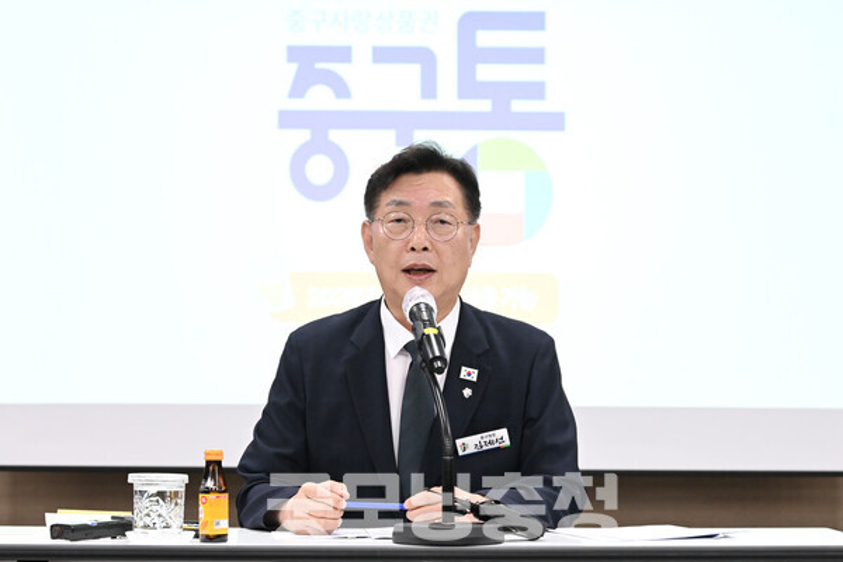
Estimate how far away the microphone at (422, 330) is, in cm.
199.1
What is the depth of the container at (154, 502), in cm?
205.0
